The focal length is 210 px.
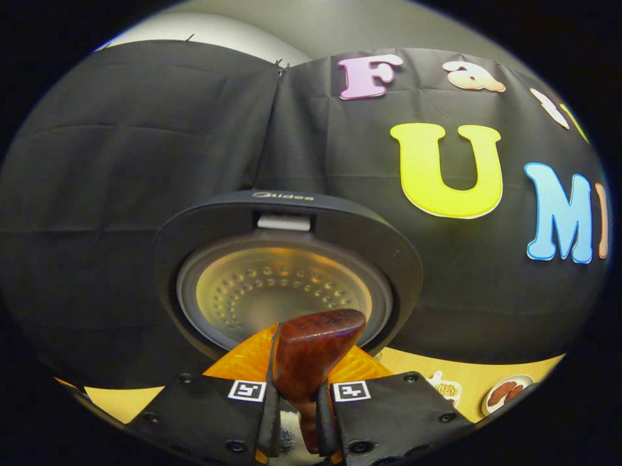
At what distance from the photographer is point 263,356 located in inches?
3.47

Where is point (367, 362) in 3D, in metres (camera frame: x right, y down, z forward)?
(0.029, 0.074, 0.083)

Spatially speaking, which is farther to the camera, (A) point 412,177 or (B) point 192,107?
(B) point 192,107

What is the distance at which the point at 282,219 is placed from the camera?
9.8cm

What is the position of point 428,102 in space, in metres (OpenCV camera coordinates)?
(0.379, -0.468, 0.452)

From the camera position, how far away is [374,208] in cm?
55.6

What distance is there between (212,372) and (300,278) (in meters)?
0.082

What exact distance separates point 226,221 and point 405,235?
0.505 metres

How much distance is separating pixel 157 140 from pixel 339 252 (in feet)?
2.665

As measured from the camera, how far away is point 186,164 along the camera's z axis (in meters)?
0.642

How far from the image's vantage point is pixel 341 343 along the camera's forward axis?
2.48 inches

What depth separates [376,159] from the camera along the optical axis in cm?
54.8

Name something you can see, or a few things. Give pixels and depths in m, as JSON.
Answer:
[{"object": "spoon handle", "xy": [313, 349], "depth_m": 0.060}]

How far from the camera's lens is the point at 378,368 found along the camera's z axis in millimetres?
76

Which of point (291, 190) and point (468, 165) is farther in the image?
point (291, 190)

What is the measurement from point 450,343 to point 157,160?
3.840 feet

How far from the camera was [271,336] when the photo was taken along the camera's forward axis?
0.112 m

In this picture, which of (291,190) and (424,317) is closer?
(424,317)
